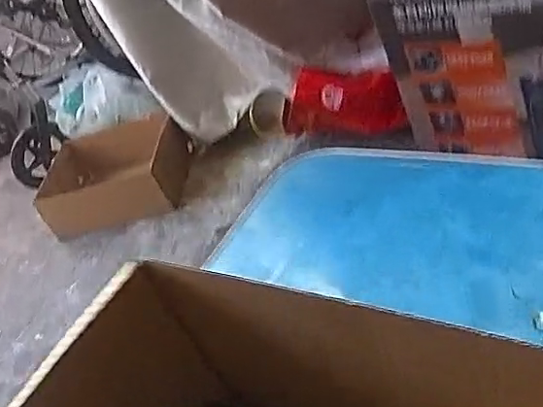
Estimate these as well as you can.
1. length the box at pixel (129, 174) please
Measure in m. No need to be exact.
It comes to about 0.36 m.
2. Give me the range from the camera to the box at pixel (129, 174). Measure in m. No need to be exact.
It's roughly 1.42 m from the lens.
